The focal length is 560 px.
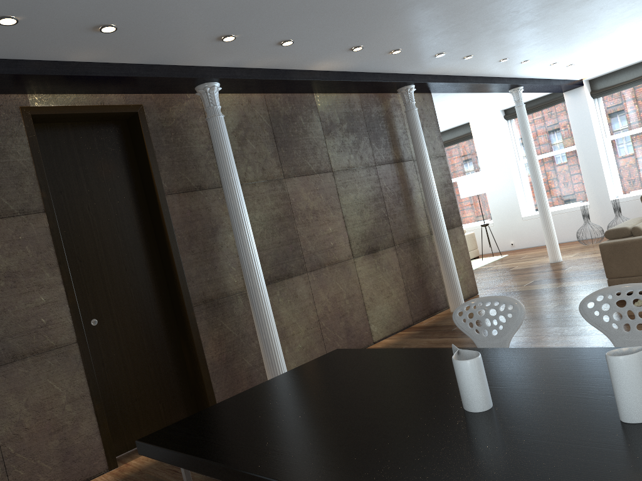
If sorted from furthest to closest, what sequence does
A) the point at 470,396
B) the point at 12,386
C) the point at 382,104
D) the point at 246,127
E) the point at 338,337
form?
the point at 382,104, the point at 338,337, the point at 246,127, the point at 12,386, the point at 470,396

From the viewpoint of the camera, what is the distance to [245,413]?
2280 mm

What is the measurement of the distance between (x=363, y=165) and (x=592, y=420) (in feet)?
17.4

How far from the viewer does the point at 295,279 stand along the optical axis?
566 centimetres

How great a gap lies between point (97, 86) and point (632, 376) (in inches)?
165

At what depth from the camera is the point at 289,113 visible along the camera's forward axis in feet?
19.5

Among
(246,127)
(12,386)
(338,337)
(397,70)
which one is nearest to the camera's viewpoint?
(12,386)

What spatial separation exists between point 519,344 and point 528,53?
4.16 meters

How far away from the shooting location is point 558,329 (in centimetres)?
509

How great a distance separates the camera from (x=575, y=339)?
466 centimetres

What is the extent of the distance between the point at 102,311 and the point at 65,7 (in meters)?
2.37

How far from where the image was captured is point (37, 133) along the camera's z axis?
4414mm

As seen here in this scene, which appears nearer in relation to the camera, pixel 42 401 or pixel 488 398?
pixel 488 398

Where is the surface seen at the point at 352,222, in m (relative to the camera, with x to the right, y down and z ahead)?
(0.35, -0.21, 6.33)

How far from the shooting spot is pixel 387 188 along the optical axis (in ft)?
22.4

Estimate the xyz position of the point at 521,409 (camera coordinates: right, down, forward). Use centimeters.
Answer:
(60, 50, 166)

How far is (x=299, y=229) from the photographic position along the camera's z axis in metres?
5.79

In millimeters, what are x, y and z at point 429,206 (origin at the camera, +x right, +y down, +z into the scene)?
(1368, -422, 6992)

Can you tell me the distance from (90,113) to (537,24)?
461cm

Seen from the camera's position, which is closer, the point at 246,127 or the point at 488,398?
the point at 488,398

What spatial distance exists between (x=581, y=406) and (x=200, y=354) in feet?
12.3

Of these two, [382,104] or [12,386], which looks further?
[382,104]

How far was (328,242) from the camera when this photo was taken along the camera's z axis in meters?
6.04
